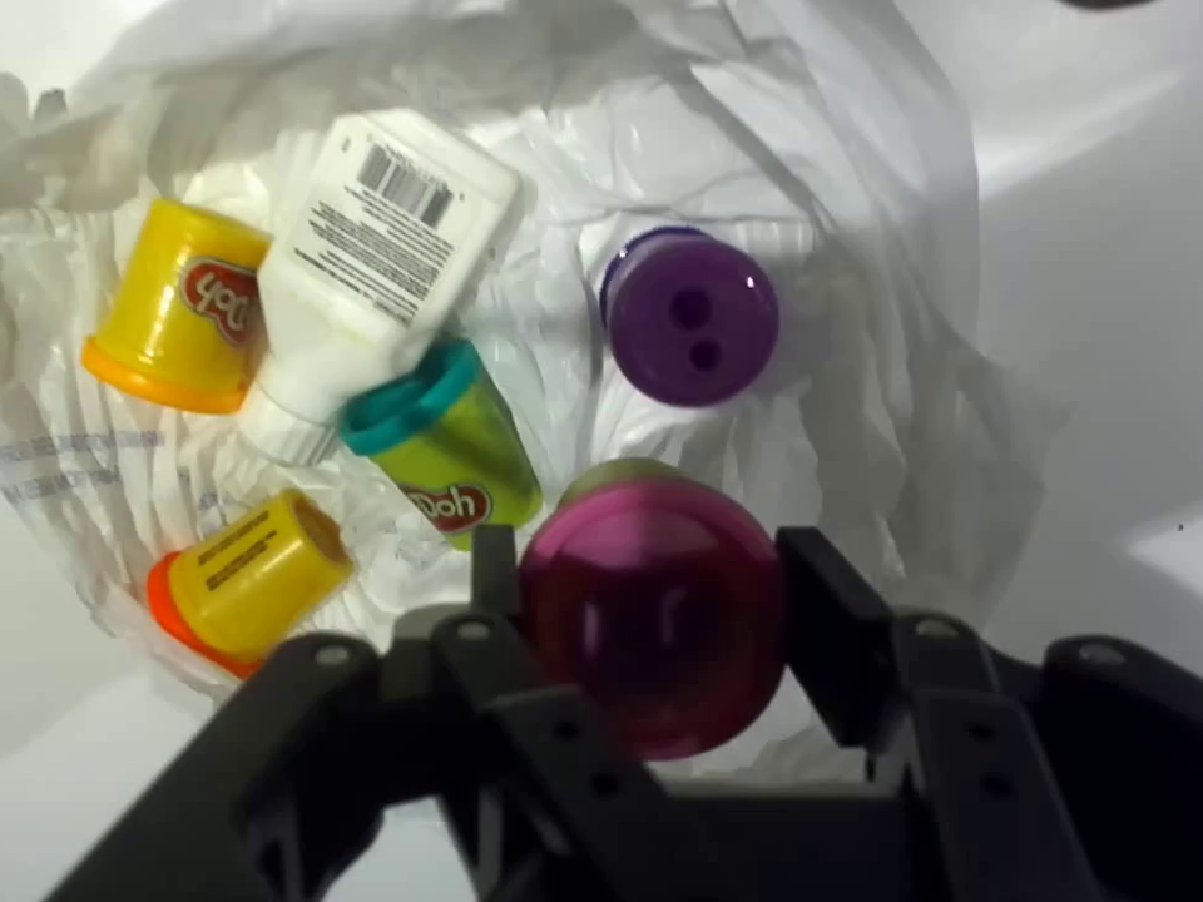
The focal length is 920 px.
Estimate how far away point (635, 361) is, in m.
0.253
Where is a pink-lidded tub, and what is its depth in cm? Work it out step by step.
Location: (645, 614)
Edges: (557, 508), (767, 705)
Size in pixels = √((767 − 557)² + (705 − 508)²) = 288 px
Actual size ≈ 5.2 cm
Depth = focal length × actual size ÷ size in pixels = 920 × 5.2 ÷ 288 = 16.6 cm
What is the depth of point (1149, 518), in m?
0.315
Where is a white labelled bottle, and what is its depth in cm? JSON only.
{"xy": [377, 237], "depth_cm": 26.7}
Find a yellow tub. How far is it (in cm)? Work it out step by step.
Location: (176, 306)
Edges: (153, 404), (219, 214)
Size in pixels = √((219 − 153)² + (404 − 214)²) = 201 px
Actual size ≈ 6.0 cm
Depth = focal length × actual size ÷ size in pixels = 920 × 6.0 ÷ 201 = 27.5 cm
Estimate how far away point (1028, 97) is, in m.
0.274
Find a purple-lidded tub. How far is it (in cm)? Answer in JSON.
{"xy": [693, 325], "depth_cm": 24.8}
